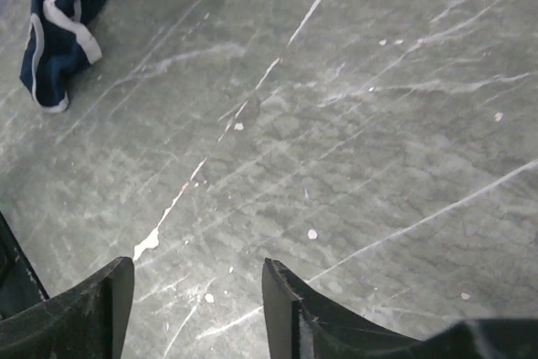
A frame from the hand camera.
forward gripper travel left to the cloth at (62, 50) (centimeters)	35.3
required lateral move for the cloth	left
